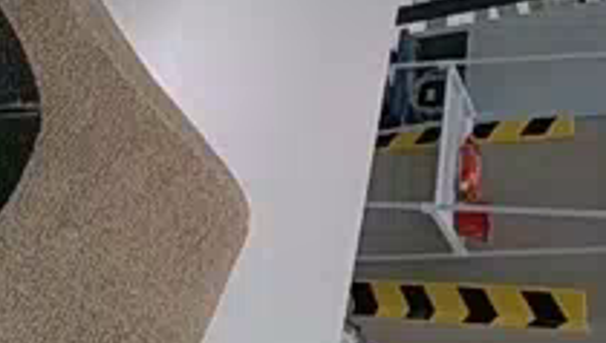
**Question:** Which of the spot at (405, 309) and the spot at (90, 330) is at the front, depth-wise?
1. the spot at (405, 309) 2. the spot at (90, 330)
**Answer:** 2. the spot at (90, 330)

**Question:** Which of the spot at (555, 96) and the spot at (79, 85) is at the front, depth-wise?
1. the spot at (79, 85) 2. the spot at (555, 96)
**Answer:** 1. the spot at (79, 85)

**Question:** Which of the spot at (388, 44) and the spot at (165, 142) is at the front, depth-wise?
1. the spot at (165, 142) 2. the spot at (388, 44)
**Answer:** 1. the spot at (165, 142)

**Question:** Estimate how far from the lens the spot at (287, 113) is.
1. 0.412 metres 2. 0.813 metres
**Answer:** 1. 0.412 metres

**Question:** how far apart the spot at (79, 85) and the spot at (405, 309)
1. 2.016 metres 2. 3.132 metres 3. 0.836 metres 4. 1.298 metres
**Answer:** 1. 2.016 metres

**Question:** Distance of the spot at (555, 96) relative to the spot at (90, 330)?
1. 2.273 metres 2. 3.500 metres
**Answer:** 1. 2.273 metres

